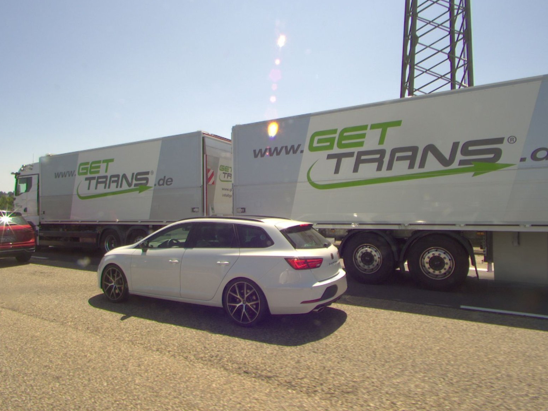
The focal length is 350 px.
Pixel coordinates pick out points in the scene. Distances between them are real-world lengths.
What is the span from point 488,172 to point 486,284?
8.22 feet

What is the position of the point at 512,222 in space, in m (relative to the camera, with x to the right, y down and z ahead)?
(4.06, 0.28, 6.13)

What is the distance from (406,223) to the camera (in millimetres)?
6888

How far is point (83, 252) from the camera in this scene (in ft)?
42.6

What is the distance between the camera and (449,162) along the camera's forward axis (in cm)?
657

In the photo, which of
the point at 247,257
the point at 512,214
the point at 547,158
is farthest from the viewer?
the point at 512,214

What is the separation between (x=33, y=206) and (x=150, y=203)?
6.77 meters

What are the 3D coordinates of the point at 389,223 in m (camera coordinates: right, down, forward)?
(2.30, 0.34, 7.05)

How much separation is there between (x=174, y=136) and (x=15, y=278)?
518cm

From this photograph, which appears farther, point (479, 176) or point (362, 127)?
point (362, 127)

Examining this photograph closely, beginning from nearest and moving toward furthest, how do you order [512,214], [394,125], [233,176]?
[512,214] → [394,125] → [233,176]

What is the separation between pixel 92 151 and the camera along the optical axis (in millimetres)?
11733

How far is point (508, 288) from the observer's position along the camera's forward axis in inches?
280

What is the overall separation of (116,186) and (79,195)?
6.81 feet

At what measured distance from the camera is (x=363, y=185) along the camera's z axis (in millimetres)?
7308

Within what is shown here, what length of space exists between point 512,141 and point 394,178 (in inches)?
77.6

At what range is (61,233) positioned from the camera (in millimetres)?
12503

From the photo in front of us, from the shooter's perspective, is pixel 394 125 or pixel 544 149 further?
pixel 394 125

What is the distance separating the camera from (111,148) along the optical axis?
11.1m

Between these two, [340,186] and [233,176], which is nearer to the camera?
[340,186]

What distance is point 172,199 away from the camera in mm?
9875

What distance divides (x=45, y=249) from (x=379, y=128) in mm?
14155

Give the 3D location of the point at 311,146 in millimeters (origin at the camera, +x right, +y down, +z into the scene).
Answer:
(840, -1272, 7895)
